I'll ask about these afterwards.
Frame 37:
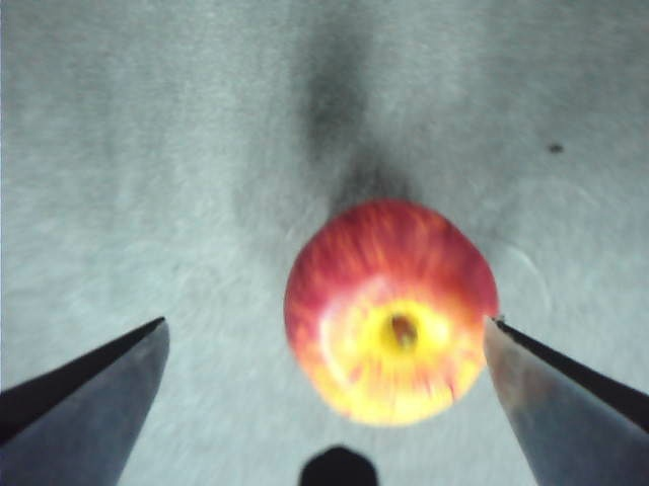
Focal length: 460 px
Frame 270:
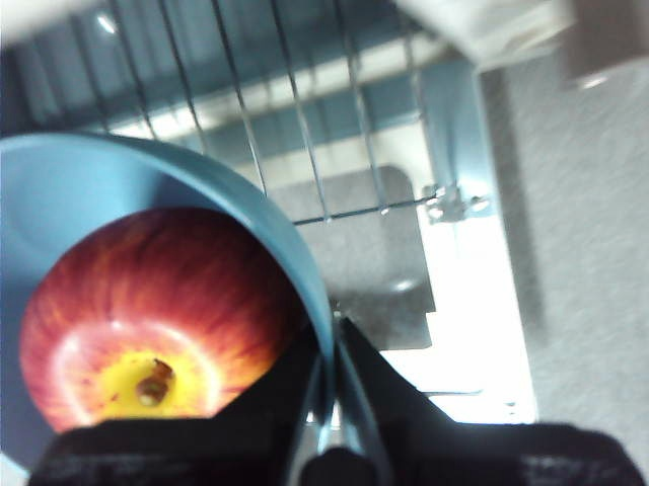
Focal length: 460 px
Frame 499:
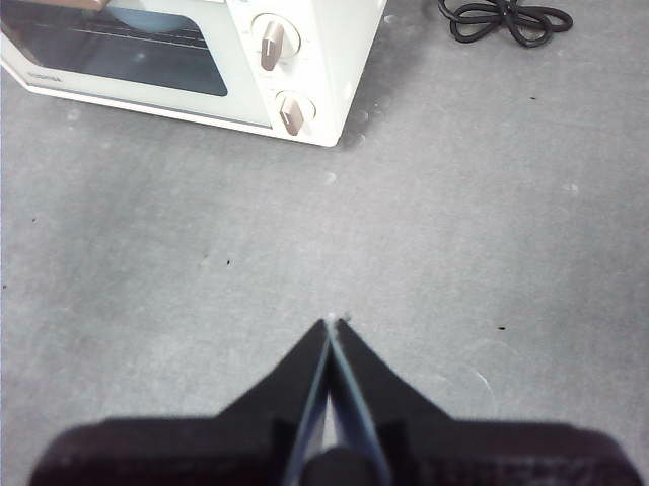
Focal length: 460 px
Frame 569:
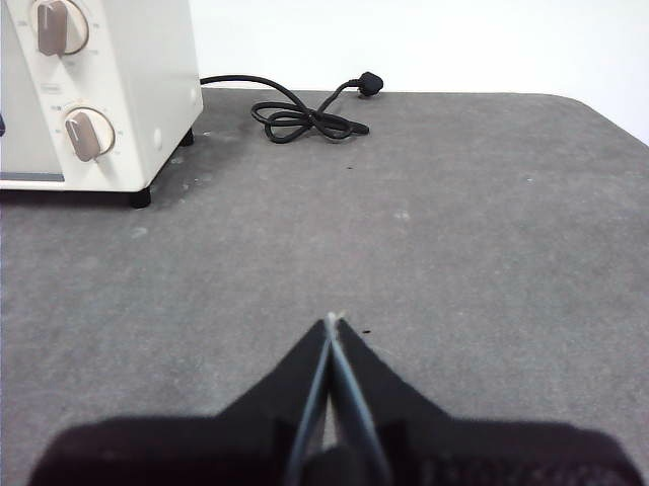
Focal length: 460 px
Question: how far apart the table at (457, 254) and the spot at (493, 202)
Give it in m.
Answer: Around 0.103m.

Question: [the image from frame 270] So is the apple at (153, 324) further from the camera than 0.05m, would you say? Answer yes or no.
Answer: Yes.

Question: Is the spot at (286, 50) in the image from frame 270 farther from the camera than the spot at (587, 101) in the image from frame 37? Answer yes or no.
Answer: Yes.

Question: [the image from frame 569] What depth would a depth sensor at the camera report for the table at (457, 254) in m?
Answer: Around 0.363m.

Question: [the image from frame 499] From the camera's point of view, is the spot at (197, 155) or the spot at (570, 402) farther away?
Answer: The spot at (197, 155).

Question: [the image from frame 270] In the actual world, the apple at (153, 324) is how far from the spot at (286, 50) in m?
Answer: Around 0.173m.

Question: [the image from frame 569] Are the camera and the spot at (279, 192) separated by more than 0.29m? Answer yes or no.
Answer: Yes.

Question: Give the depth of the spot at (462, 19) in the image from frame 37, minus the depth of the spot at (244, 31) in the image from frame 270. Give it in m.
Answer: -0.046m.

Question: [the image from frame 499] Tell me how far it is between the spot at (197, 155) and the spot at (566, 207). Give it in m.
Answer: Around 0.366m.

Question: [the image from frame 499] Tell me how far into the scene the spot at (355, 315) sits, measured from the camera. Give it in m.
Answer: Around 0.397m.

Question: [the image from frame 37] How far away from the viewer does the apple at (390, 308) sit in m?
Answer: Around 0.138m.

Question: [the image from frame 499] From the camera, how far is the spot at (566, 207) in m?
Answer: Around 0.415m.

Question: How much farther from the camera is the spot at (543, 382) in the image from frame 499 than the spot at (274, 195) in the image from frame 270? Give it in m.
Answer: 0.092m.

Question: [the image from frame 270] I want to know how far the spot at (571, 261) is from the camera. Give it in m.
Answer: Around 0.219m.

